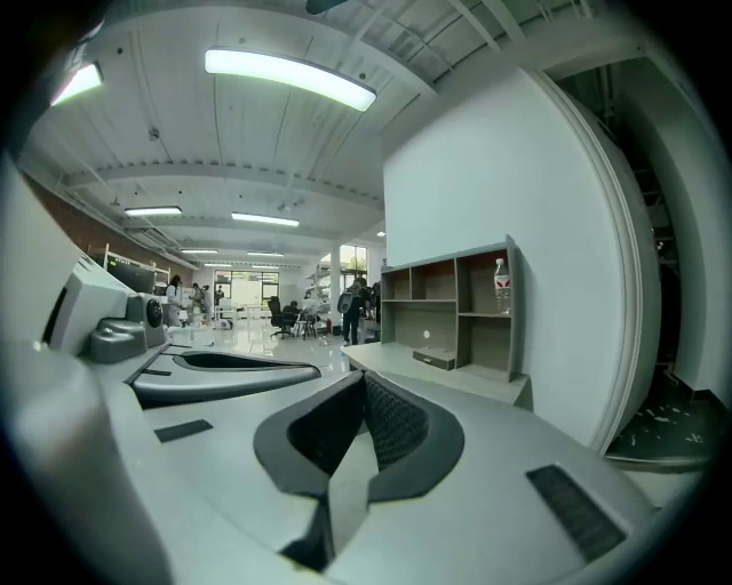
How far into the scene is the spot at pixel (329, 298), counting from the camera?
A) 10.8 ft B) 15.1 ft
B) 15.1 ft
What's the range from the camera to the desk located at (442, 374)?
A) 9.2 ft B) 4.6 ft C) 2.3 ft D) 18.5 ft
C) 2.3 ft
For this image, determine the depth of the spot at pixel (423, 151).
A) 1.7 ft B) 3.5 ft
B) 3.5 ft
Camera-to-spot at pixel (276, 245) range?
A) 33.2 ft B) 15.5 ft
B) 15.5 ft
